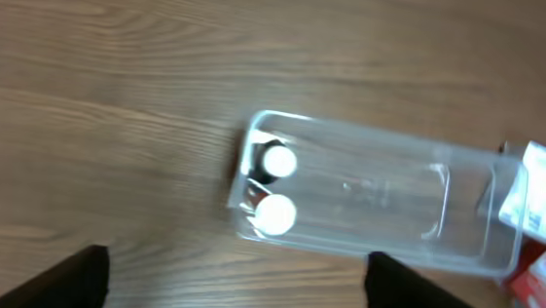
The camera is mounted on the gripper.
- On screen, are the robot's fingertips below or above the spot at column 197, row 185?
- Below.
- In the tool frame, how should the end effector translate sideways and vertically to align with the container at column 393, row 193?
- 8.6 inches right / 6.7 inches down.
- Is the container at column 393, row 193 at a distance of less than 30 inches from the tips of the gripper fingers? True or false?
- True.
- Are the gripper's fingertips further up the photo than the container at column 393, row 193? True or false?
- False.
